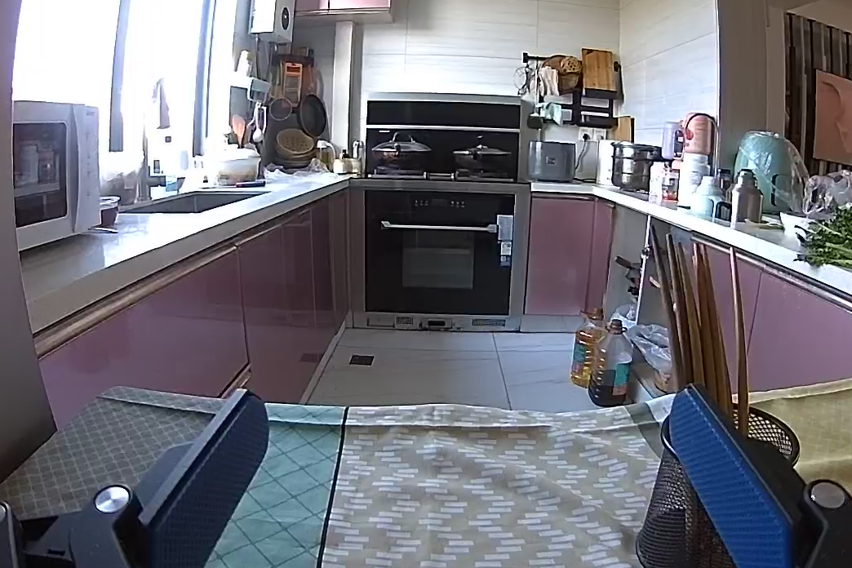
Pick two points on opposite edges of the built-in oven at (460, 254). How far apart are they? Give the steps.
True span ≈ 88.7 cm
Edges: (353, 252), (526, 256)
Span in the image = √((526 − 353)² + (256 − 252)²) = 173 px
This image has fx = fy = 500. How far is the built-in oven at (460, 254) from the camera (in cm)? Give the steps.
Distance = focal length × true span ÷ span in the image = 500 × 88.7 ÷ 173 = 256.4 cm
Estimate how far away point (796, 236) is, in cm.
101.4
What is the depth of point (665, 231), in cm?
177.3
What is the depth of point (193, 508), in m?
0.075
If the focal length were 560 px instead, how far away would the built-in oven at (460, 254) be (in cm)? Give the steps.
Distance = focal length × true span ÷ span in the image = 560 × 88.7 ÷ 173 = 287.1 cm
